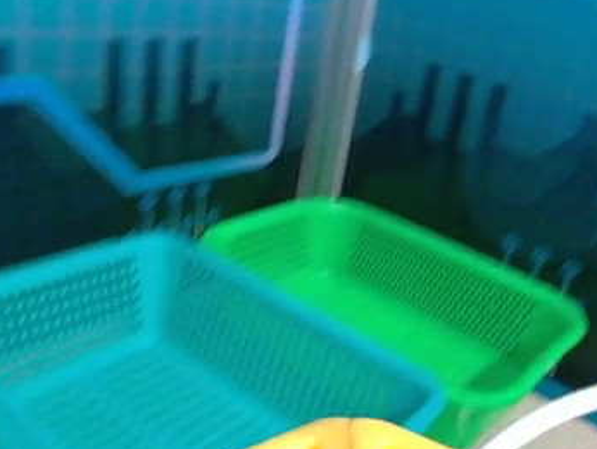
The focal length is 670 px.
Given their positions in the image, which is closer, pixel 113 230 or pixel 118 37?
pixel 118 37

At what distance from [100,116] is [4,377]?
0.804 feet

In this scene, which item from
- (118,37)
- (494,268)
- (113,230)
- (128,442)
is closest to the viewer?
(128,442)

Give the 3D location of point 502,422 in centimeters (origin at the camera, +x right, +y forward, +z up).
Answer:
(20.6, 66.5, -19.8)

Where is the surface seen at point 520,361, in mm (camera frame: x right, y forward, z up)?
(245, 730, -152)

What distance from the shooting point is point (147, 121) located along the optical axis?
68.1cm

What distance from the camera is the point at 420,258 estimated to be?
31.95 inches

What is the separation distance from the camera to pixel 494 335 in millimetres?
761

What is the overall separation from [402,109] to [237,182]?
220 mm

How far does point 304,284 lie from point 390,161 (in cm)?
18.9

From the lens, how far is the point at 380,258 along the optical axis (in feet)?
2.774

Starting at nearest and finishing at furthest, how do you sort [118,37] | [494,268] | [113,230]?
[118,37] → [113,230] → [494,268]

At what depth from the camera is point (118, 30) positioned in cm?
61.7

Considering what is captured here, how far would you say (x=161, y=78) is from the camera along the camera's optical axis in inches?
26.52

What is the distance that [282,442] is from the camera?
0.083 meters

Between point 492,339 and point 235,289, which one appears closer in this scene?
point 235,289

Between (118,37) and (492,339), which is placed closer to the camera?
(118,37)

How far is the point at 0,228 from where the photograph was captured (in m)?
0.608

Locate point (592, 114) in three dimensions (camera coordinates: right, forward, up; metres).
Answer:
(0.302, 0.666, 0.112)

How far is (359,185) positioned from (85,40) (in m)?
0.410

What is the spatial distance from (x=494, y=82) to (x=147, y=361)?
1.541 feet

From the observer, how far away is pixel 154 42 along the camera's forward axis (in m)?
0.650

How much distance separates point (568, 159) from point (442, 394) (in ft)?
1.046
